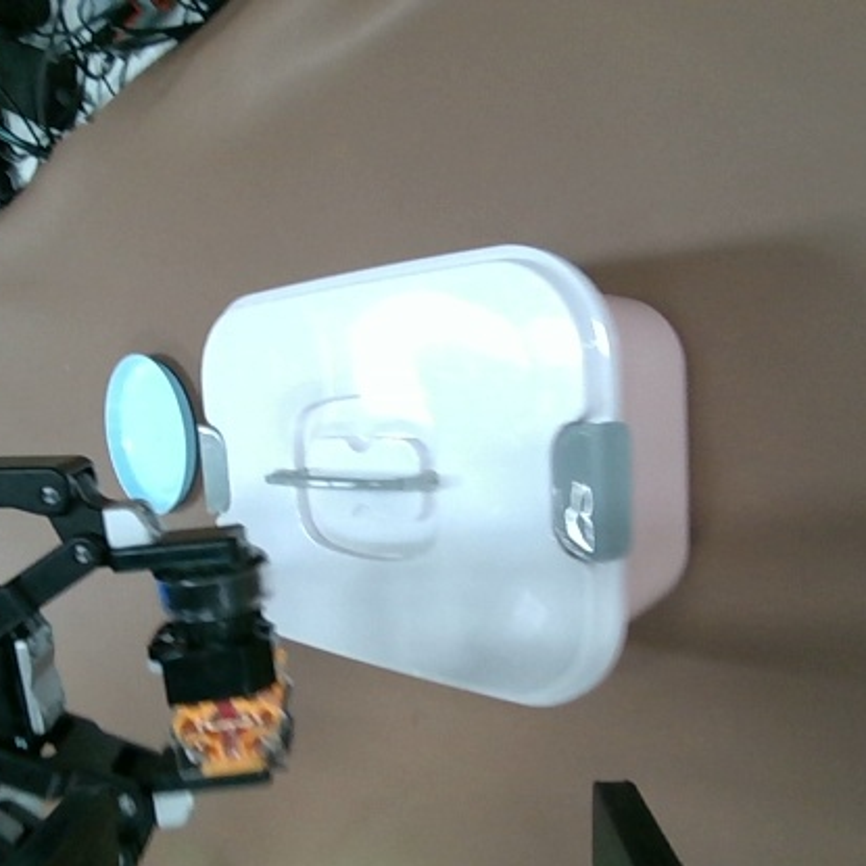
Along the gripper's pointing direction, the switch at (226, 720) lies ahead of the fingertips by 14.2 centimeters.
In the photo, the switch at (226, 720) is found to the left of the gripper.
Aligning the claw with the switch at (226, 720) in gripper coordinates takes 5.7 centimeters to the left and 4.0 centimeters down.
